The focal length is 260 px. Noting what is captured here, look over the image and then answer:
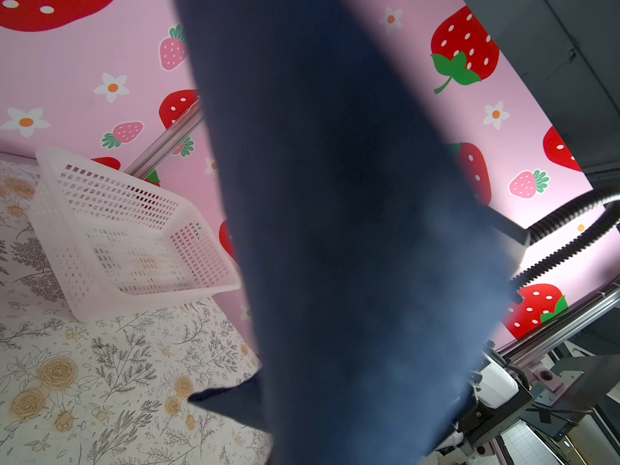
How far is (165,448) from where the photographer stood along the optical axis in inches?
14.21

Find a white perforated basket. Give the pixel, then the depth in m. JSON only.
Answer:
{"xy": [115, 225], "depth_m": 0.561}

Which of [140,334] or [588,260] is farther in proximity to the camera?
[588,260]

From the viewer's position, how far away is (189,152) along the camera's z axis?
74.5 centimetres

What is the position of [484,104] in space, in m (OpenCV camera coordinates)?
(0.435, -0.297, 0.651)

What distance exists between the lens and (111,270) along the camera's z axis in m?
0.482

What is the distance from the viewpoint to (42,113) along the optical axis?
0.476 meters

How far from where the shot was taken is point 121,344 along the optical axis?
40.7 cm

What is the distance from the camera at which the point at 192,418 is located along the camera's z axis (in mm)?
425

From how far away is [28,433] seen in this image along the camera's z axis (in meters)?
0.264

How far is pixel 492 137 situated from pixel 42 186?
89.7cm

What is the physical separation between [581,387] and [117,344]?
0.933m

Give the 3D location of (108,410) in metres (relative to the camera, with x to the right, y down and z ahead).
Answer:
(-0.262, 0.217, 0.334)

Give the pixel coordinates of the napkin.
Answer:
(336, 241)

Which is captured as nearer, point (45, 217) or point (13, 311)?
point (13, 311)

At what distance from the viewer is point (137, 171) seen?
0.736m

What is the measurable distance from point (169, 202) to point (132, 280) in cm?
19.9

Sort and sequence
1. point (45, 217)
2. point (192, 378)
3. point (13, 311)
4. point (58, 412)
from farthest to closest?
point (192, 378) → point (45, 217) → point (13, 311) → point (58, 412)

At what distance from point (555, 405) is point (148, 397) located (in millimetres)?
846
